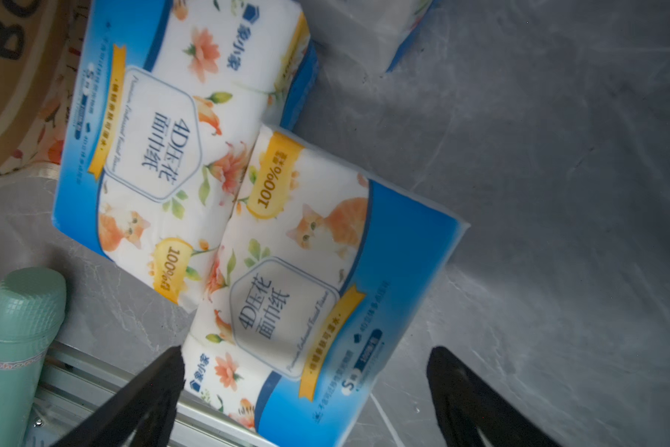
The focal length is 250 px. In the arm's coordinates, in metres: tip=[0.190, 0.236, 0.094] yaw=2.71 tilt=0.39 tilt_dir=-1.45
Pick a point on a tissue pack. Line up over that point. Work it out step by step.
Tissue pack: at (335, 249)
Spot straight below the gripper: (314, 345)
Gap right in the picture ~ 0.008 m
Gap up in the picture ~ 0.039 m
Picture right, in the arm's axes = (cos(yaw), sin(yaw)) = (cos(2.71), sin(2.71)) = (-0.908, 0.418)
Picture up, in the arm's axes = (-sin(yaw), cos(yaw)) = (-0.418, -0.908)
Move = gap right * picture right + gap up * picture up = 0.008 * (-0.908, 0.418) + 0.039 * (-0.418, -0.908) = (-0.024, -0.032) m
Target = tip + move = (0.190, 0.236) + (-0.024, -0.032) = (0.166, 0.204) m
Distance to move = sqrt((-0.024)**2 + (-0.032)**2) = 0.040 m
Lined up to begin with (within 0.02 m)? 0.040 >= 0.02, so no
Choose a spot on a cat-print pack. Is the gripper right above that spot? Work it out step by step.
Cat-print pack: at (191, 70)
Spot straight below the gripper: (314, 345)
Gap right in the picture ~ -0.050 m
Gap up in the picture ~ 0.103 m
Picture right, in the arm's axes = (cos(yaw), sin(yaw)) = (cos(2.71), sin(2.71)) = (-0.908, 0.418)
Picture up, in the arm's axes = (-sin(yaw), cos(yaw)) = (-0.418, -0.908)
Move = gap right * picture right + gap up * picture up = -0.050 * (-0.908, 0.418) + 0.103 * (-0.418, -0.908) = (0.002, -0.114) m
Target = tip + move = (0.190, 0.236) + (0.002, -0.114) = (0.192, 0.122) m
Distance to move = sqrt(0.002**2 + (-0.114)**2) = 0.114 m
Lined up (within 0.02 m)? 0.114 >= 0.02, so no
